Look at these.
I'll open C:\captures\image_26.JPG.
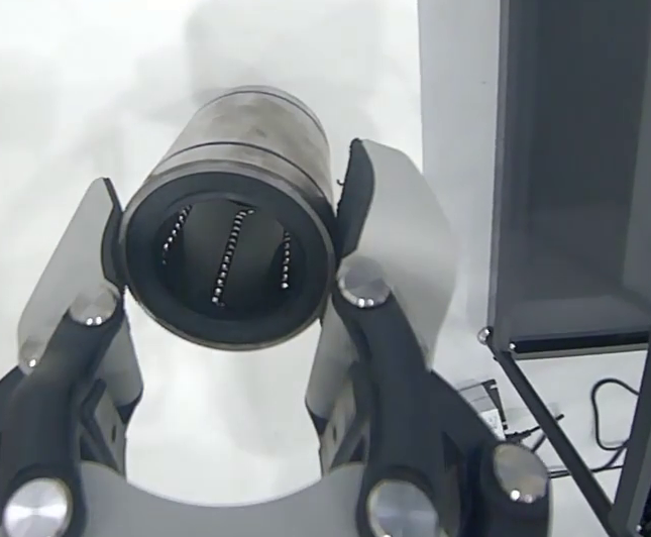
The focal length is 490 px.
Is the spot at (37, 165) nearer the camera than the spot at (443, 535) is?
No.
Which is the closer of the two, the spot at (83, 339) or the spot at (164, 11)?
The spot at (83, 339).
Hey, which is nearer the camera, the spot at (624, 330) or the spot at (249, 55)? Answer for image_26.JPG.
The spot at (249, 55).
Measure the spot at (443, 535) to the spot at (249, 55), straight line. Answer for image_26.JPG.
Around 15.3 centimeters.
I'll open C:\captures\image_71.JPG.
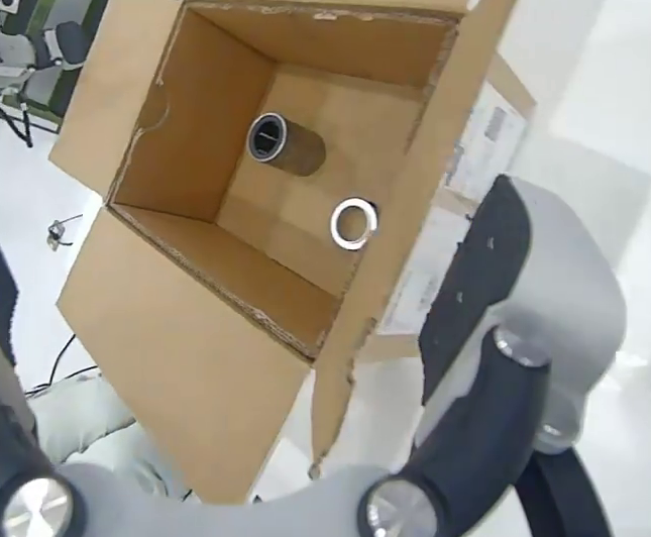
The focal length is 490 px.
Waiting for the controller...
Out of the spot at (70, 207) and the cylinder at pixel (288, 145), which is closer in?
The cylinder at pixel (288, 145).
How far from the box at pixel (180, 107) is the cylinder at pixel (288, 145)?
Around 12.9 centimeters.
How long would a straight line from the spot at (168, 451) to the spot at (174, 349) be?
Around 7.4 centimeters.
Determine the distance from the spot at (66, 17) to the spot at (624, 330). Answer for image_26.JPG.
Around 103.4 centimeters.
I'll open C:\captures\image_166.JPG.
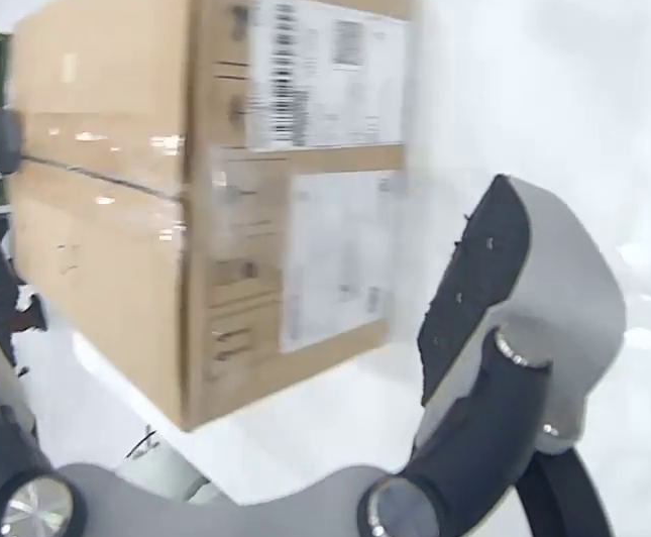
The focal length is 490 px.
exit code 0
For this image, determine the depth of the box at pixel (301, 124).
Around 24.5 centimeters.
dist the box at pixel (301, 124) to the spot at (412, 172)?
Around 10.2 centimeters.
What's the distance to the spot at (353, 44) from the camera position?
Around 25.9 centimeters.
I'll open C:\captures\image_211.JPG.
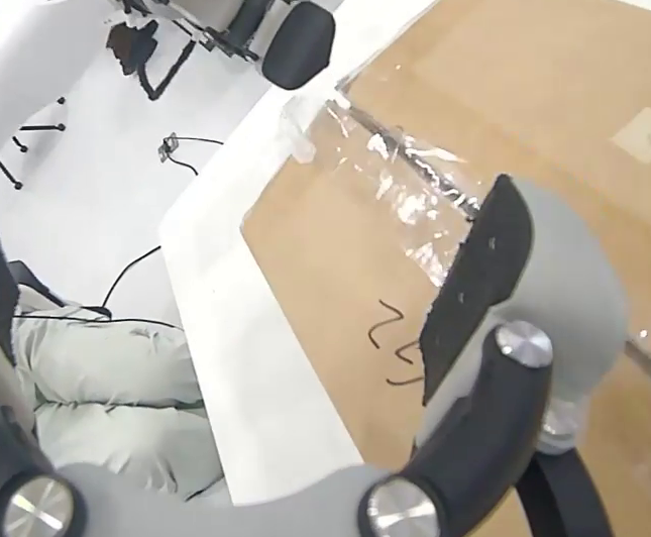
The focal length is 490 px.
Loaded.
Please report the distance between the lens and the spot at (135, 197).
Around 203.8 centimeters.
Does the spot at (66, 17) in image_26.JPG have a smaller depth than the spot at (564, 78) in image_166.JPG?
Yes.
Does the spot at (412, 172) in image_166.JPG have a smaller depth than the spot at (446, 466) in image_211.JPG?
No.
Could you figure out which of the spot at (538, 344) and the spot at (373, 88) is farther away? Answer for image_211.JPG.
The spot at (373, 88).
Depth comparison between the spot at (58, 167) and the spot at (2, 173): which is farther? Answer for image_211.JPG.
The spot at (2, 173).
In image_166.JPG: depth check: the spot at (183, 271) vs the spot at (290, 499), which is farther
The spot at (183, 271).
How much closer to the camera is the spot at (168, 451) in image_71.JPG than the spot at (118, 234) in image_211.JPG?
163.4 centimeters.
